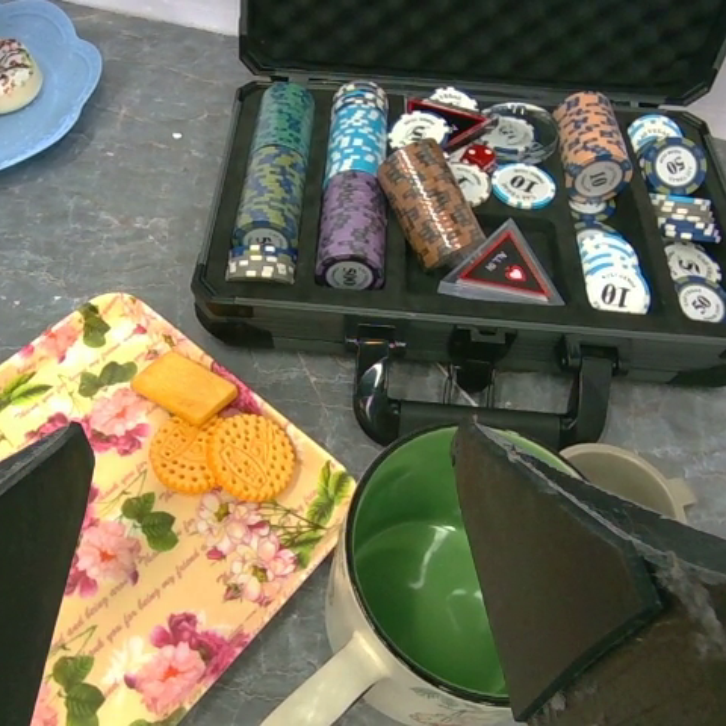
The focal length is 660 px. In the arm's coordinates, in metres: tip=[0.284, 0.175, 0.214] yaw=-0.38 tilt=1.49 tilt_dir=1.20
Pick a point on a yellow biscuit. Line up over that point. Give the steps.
Yellow biscuit: at (251, 449)
Going straight down, the gripper lands at: (274, 638)
Error right in the picture ≈ -0.013 m
Error up in the picture ≈ 0.089 m
Picture right, in the arm's axes = (cos(yaw), sin(yaw)) = (cos(-0.38), sin(-0.38)) = (0.929, -0.371)
Picture up, in the arm's axes = (-sin(yaw), cos(yaw)) = (0.371, 0.929)
Move = error right × picture right + error up × picture up = -0.013 × (0.929, -0.371) + 0.089 × (0.371, 0.929) = (0.021, 0.088) m
Target = tip + move = (0.284, 0.175) + (0.021, 0.088) = (0.305, 0.263) m
Distance to move = √(0.021² + 0.088²) = 0.090 m
Lined up to begin with (within 0.02 m)? 0.090 ≥ 0.02, so no
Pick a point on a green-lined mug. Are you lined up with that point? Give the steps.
Green-lined mug: at (416, 616)
Going straight down, the gripper lands at: (274, 638)
Error right in the picture ≈ 0.069 m
Error up in the picture ≈ 0.009 m
Picture right, in the arm's axes = (cos(yaw), sin(yaw)) = (cos(-0.38), sin(-0.38)) = (0.929, -0.371)
Picture up, in the arm's axes = (-sin(yaw), cos(yaw)) = (0.371, 0.929)
Move = error right × picture right + error up × picture up = 0.069 × (0.929, -0.371) + 0.009 × (0.371, 0.929) = (0.067, -0.017) m
Target = tip + move = (0.284, 0.175) + (0.067, -0.017) = (0.351, 0.158) m
Distance to move = √(0.067² + (-0.017)²) = 0.069 m
Lined up (within 0.02 m)? 0.069 ≥ 0.02, so no
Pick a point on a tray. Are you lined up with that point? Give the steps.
Tray: at (189, 566)
Going straight down, the gripper lands at: (274, 638)
Error right in the picture ≈ -0.043 m
Error up in the picture ≈ 0.033 m
Picture right, in the arm's axes = (cos(yaw), sin(yaw)) = (cos(-0.38), sin(-0.38)) = (0.929, -0.371)
Picture up, in the arm's axes = (-sin(yaw), cos(yaw)) = (0.371, 0.929)
Move = error right × picture right + error up × picture up = -0.043 × (0.929, -0.371) + 0.033 × (0.371, 0.929) = (-0.028, 0.047) m
Target = tip + move = (0.284, 0.175) + (-0.028, 0.047) = (0.256, 0.222) m
Distance to move = √((-0.028)² + 0.047²) = 0.055 m
Lined up (within 0.02 m)? 0.055 ≥ 0.02, so no
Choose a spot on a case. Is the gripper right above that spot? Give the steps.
Case: at (505, 49)
Going straight down, the gripper lands at: (274, 638)
Error right in the picture ≈ 0.161 m
Error up in the picture ≈ 0.377 m
Picture right, in the arm's axes = (cos(yaw), sin(yaw)) = (cos(-0.38), sin(-0.38)) = (0.929, -0.371)
Picture up, in the arm's axes = (-sin(yaw), cos(yaw)) = (0.371, 0.929)
Move = error right × picture right + error up × picture up = 0.161 × (0.929, -0.371) + 0.377 × (0.371, 0.929) = (0.289, 0.291) m
Target = tip + move = (0.284, 0.175) + (0.289, 0.291) = (0.573, 0.466) m
Distance to move = √(0.289² + 0.291²) = 0.410 m
Lined up (within 0.02 m)? 0.410 ≥ 0.02, so no
